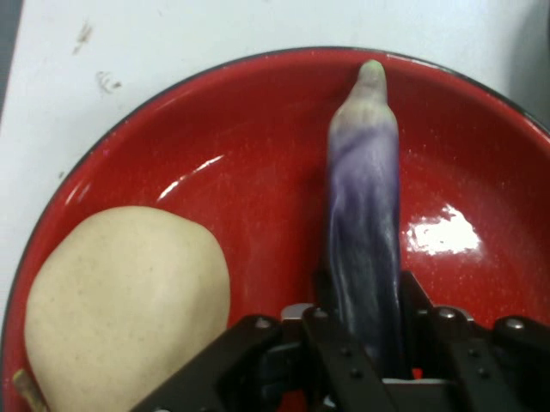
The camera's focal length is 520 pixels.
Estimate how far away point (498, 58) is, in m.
0.261
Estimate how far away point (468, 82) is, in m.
0.217
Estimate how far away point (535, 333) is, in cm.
13.5
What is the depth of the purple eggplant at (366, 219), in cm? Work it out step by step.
Physical span: about 2.4 cm
Edges: (328, 221), (399, 218)
Span in pixels = sqrt((399 - 328)^2 + (221 - 218)^2) = 71 px
Distance from the camera = focal length * physical span / span in pixels = 520 * 2.4 / 71 = 17.6 cm
